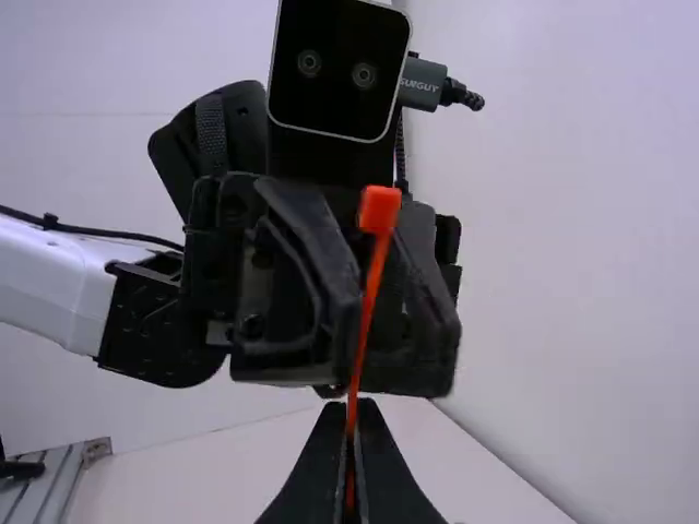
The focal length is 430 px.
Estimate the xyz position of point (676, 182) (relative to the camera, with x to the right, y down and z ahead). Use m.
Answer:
(0.341, -0.088, 0.444)

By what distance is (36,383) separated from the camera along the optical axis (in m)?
0.727

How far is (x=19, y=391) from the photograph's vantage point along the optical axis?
0.719 meters

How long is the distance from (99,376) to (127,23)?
605mm

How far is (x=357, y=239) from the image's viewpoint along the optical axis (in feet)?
0.474

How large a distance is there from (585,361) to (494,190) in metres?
0.297

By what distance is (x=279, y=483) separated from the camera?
0.685 m

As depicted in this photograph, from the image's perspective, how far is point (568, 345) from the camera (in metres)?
0.589

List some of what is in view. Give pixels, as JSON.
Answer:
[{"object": "tie", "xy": [372, 277]}]

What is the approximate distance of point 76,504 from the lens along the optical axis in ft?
2.152

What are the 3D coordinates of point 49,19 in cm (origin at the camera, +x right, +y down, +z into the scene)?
(-46.8, -38.6, 66.0)

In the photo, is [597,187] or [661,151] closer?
[661,151]

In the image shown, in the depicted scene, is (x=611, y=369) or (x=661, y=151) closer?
(x=661, y=151)

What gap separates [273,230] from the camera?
12.0 centimetres

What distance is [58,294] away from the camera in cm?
21.7

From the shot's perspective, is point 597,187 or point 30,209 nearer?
point 597,187

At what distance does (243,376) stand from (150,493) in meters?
0.702

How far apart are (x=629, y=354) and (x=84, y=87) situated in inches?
34.70
